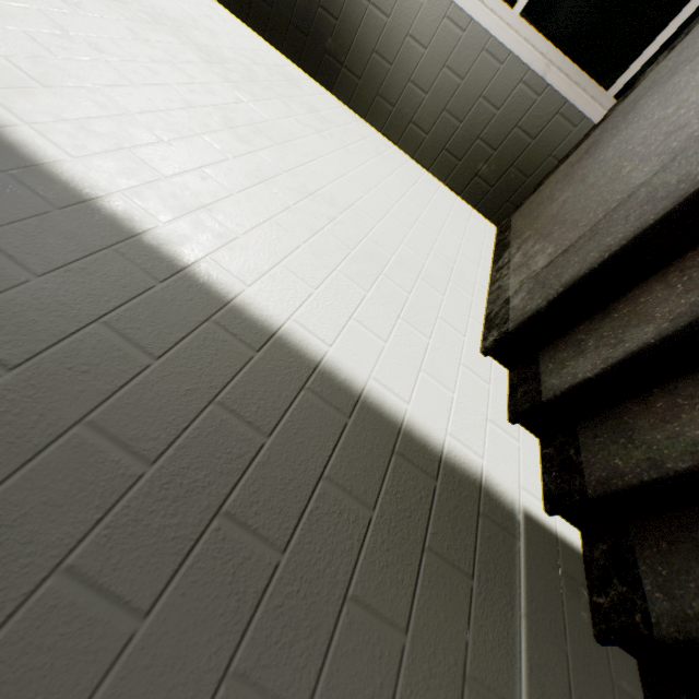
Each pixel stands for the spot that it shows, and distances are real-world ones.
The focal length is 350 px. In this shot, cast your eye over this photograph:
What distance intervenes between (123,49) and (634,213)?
7.54 ft

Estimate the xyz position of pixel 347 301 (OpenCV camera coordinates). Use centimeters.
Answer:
(-1, -19, 137)

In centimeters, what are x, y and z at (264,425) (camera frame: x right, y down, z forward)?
(-22, 20, 90)

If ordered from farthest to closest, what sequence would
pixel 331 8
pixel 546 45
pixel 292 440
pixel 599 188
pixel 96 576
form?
pixel 331 8 → pixel 546 45 → pixel 599 188 → pixel 292 440 → pixel 96 576

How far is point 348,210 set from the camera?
1824 mm

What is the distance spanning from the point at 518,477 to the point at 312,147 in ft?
6.58

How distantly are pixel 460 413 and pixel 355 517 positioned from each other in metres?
0.62

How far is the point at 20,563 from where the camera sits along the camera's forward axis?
56 cm

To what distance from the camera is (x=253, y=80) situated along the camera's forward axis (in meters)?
2.21

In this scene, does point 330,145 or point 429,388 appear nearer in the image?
point 429,388

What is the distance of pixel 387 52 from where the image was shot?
2.57 m

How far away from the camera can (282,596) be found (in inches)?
27.7

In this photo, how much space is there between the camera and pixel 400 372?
4.20ft

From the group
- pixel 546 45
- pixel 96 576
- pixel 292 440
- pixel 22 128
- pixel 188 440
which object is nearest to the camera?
pixel 96 576

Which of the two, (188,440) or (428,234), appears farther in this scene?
(428,234)

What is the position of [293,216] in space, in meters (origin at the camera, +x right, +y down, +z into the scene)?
(-0.25, -0.58, 1.53)

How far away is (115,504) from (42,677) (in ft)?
0.78

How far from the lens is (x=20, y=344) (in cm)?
73

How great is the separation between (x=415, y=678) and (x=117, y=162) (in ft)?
5.52

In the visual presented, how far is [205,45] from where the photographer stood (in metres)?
2.15

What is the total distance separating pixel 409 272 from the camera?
69.2 inches

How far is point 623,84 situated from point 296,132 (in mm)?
2232

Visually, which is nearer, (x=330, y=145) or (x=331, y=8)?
(x=330, y=145)
